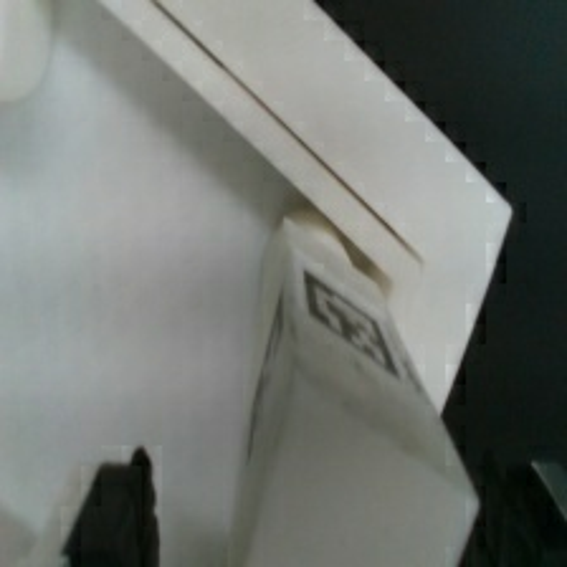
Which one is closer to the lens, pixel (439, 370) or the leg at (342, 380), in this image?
The leg at (342, 380)
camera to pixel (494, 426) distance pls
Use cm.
Around 15.9 cm
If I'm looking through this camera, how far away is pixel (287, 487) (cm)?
Around 6.0 cm
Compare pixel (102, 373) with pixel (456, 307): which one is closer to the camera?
Pixel (456, 307)
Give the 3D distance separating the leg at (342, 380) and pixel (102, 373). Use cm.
Around 12.0 cm
